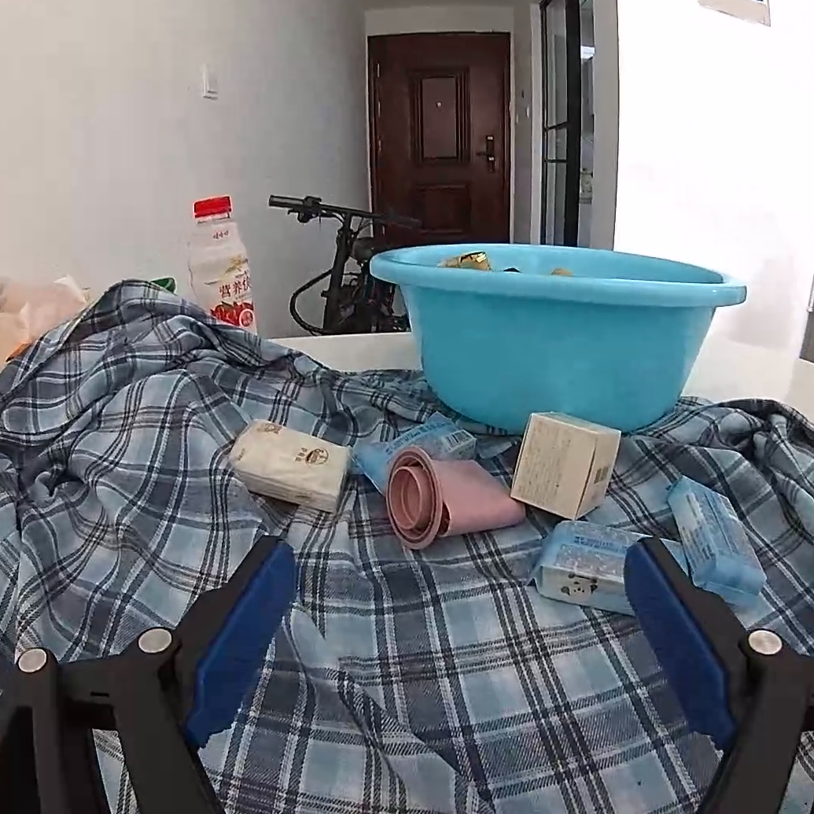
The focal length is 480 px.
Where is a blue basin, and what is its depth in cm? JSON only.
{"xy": [560, 339], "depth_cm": 28.1}
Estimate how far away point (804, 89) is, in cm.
117.1
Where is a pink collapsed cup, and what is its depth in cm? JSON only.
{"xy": [442, 496], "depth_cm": 24.6}
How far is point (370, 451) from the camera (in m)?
0.309
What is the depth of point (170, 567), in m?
0.219
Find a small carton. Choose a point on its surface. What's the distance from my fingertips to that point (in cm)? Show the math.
Where the fingertips would meet: pixel (459, 536), depth ~ 13.1 cm
Small carton: pixel (565, 465), depth ~ 25.8 cm
Forward = object depth - fingertip depth = 25.8 - 13.1 = 12.7 cm
Right of the fingertips ~ 5.7 cm
Down from the fingertips ~ -0.5 cm
Straight-line distance = sqrt(forward**2 + right**2 + down**2) = sqrt(12.7**2 + 5.7**2 + (-0.5)**2) = 13.9 cm
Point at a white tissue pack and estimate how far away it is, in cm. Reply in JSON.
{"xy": [292, 465], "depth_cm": 28.4}
